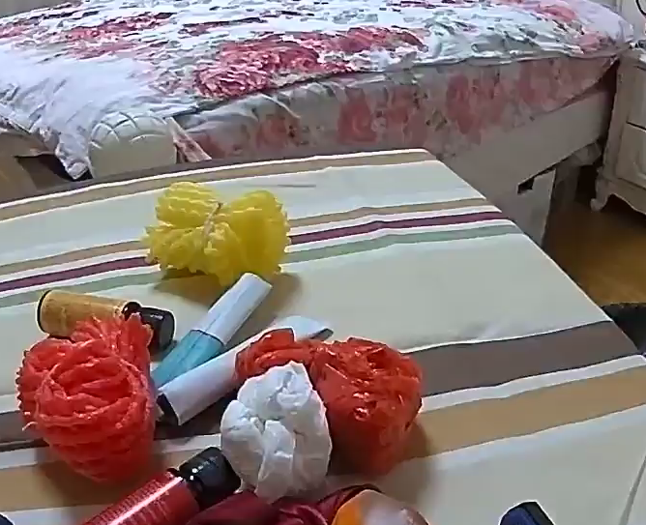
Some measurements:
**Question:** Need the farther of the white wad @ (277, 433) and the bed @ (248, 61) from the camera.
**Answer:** The bed

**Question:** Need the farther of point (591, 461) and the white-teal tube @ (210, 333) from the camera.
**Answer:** The white-teal tube @ (210, 333)

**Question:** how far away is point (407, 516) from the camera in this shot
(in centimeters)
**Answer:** 12.6 cm

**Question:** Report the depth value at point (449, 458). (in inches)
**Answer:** 8.7 in

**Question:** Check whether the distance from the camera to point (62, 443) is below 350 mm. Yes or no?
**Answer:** Yes

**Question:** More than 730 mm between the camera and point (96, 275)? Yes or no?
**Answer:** No

